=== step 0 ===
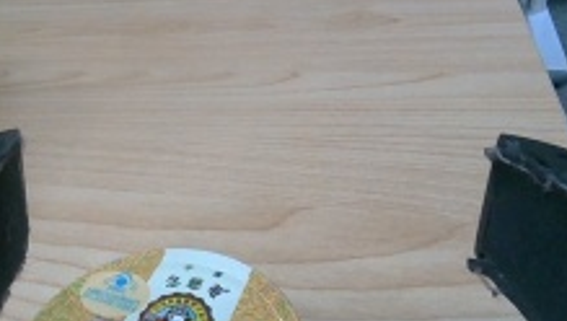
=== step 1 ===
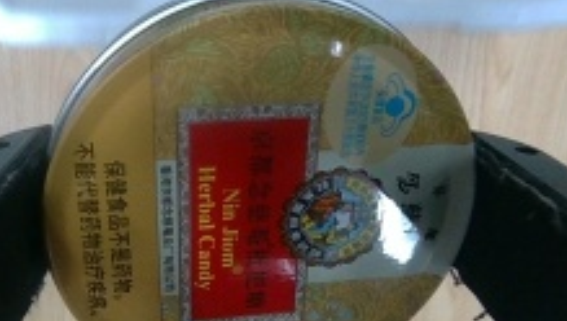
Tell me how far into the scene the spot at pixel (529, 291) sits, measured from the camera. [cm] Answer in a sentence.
From the lens, the spot at pixel (529, 291) is about 8.8 centimetres away.

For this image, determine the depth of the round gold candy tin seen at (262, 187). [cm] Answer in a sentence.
The camera is separated from the round gold candy tin seen at (262, 187) by 8.5 centimetres.

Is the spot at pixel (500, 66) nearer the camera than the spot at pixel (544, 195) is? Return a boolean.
false

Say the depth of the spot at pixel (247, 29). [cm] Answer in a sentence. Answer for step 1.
The depth of the spot at pixel (247, 29) is 7.6 centimetres.

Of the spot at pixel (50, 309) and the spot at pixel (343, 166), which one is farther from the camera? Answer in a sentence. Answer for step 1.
Of the spot at pixel (343, 166) and the spot at pixel (50, 309), the one with the larger depth is the spot at pixel (50, 309).

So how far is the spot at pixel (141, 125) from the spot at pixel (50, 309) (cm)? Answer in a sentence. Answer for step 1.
The 3D distance between the spot at pixel (141, 125) and the spot at pixel (50, 309) comes to 26.5 centimetres.

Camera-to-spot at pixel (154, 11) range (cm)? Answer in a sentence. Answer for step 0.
From the lens, the spot at pixel (154, 11) is about 36.0 centimetres away.

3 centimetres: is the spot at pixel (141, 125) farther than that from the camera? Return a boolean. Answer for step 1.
true

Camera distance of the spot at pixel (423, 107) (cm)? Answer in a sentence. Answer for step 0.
The spot at pixel (423, 107) has a depth from the camera of 24.4 centimetres.

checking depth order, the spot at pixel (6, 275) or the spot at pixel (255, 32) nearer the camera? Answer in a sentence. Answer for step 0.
Between the spot at pixel (6, 275) and the spot at pixel (255, 32), the one that comes first in depth is the spot at pixel (6, 275).

